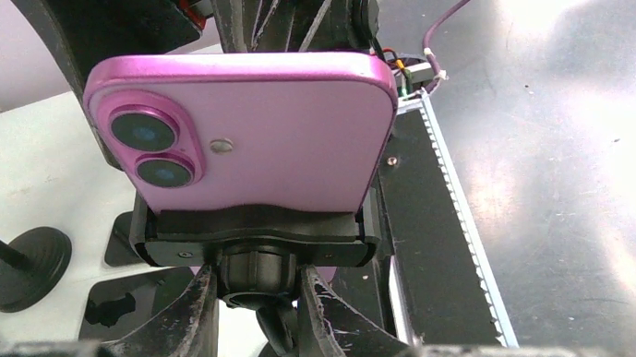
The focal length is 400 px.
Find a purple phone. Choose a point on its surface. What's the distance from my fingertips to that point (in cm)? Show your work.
Where the fingertips would meet: at (264, 269), depth ≈ 14.9 cm
Purple phone: at (234, 129), depth ≈ 9.1 cm
Ahead = object depth - fingertip depth = 9.1 - 14.9 = -5.8 cm
Right of the fingertips ≈ -0.6 cm
Down from the fingertips ≈ -3.9 cm
Distance = √(ahead² + right² + down²) = √((-5.8)² + (-0.6)² + (-3.9)²) = 7.0 cm
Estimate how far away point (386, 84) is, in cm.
7.9
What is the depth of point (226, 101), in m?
0.08
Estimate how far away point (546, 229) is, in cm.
31.5
